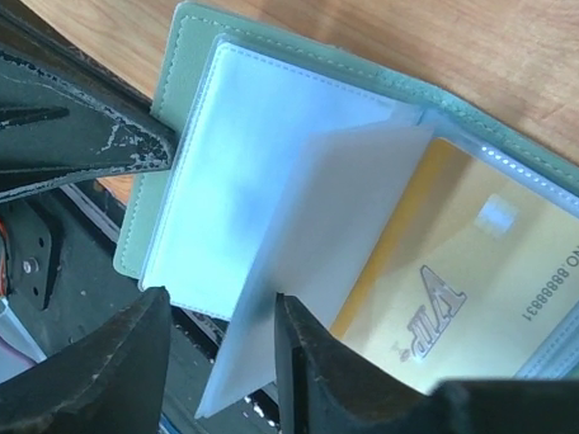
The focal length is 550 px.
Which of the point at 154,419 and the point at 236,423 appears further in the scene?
the point at 236,423

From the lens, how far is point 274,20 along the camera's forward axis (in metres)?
0.195

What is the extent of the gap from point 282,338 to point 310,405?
0.044 m

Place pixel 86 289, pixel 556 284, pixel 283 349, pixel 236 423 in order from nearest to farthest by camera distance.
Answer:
pixel 283 349
pixel 556 284
pixel 236 423
pixel 86 289

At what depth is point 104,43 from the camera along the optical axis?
25.9 centimetres

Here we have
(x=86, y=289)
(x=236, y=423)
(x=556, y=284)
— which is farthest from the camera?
(x=86, y=289)

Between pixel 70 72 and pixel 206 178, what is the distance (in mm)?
50

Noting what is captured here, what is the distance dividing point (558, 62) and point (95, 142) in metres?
0.126

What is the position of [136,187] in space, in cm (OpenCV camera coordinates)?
(-5.0, -1.0, 17.5)

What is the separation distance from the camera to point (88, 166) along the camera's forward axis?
162 millimetres

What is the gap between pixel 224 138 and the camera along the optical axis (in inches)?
6.48

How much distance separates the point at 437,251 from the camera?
163 millimetres

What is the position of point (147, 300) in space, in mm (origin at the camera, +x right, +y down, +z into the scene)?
(-35, 21, 132)

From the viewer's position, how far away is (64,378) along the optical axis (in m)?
0.081

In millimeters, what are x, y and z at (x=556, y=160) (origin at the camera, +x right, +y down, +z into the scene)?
(69, -15, 148)

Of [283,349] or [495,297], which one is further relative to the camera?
[495,297]

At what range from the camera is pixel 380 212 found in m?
0.166

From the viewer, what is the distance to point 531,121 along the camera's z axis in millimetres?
151

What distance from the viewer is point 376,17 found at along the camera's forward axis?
17.2 centimetres

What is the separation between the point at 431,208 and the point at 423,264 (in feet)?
0.055

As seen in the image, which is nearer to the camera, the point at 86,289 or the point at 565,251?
the point at 565,251

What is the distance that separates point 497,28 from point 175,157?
9.7 cm
